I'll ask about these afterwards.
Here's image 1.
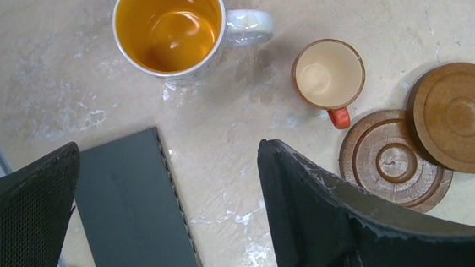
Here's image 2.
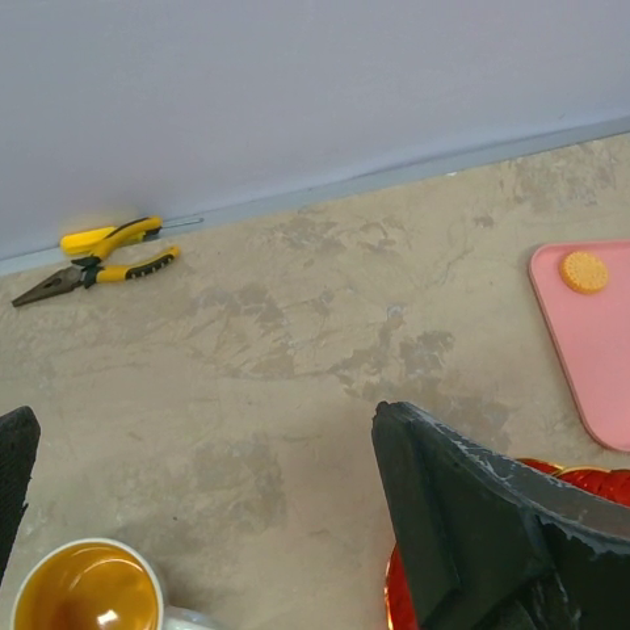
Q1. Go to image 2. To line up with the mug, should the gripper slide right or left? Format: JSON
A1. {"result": "left"}

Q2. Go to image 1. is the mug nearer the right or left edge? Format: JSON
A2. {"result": "right"}

